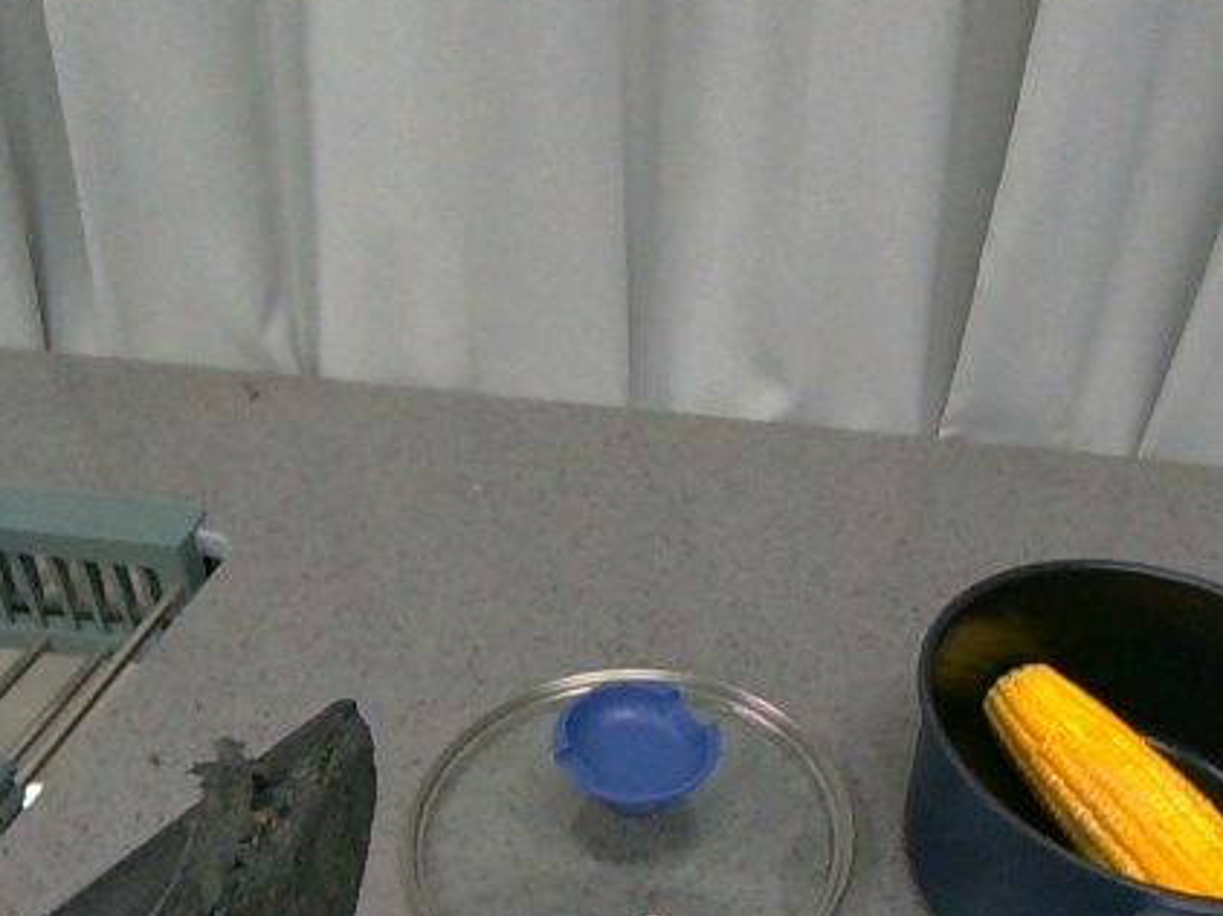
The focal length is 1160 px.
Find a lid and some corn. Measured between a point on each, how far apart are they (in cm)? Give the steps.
Lid: at (589, 911), depth ≈ 41.5 cm
Corn: at (1120, 801), depth ≈ 39.3 cm
Gap in the image plane ≈ 18.9 cm
Depth gap = 41.5 - 39.3 = 2.2 cm
Distance = √(gap in the image plane² + depth gap²) = √(18.9² + 2.2²) = 19.0 cm
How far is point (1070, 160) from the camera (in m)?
0.610
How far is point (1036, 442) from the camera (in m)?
0.730
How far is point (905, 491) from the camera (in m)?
0.676
